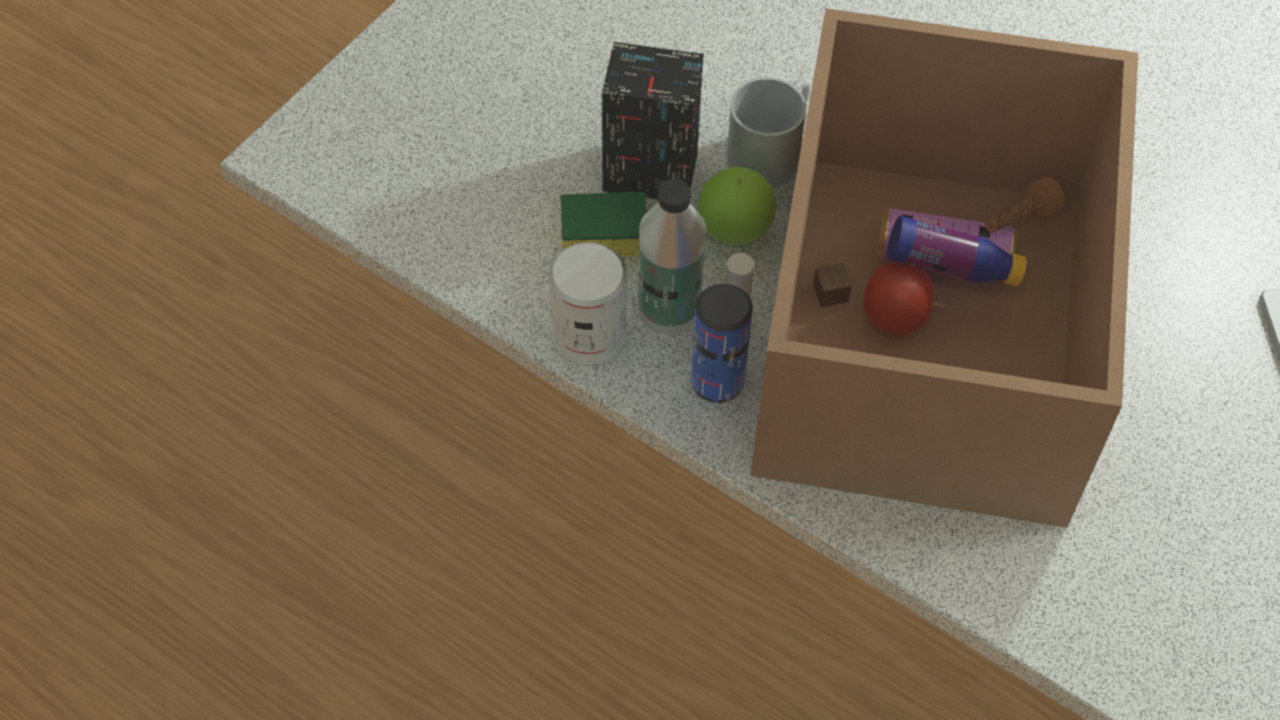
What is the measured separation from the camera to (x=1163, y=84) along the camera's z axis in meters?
2.02

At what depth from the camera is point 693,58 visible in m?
1.82

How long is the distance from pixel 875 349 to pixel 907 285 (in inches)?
3.18

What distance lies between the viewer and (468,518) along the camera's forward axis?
252.3 cm

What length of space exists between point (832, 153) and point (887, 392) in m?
0.43

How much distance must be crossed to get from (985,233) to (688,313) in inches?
12.15

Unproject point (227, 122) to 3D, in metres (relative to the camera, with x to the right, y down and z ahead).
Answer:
(-0.647, -0.373, 2.893)

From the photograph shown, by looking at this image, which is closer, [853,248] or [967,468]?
[967,468]

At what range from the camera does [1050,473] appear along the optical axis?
1.65 meters

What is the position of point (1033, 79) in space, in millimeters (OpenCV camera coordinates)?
(382, -272, 1790)

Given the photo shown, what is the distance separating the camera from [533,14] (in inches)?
81.31

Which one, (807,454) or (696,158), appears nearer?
(807,454)

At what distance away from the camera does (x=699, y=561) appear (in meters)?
2.49

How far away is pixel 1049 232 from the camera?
1907mm

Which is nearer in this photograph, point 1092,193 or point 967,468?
point 967,468

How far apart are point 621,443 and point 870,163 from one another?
77.5 cm

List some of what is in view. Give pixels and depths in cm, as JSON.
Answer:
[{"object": "mug", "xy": [768, 115], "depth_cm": 195.3}, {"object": "cube", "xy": [832, 285], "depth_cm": 183.2}]

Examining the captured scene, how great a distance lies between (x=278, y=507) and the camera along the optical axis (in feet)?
8.30
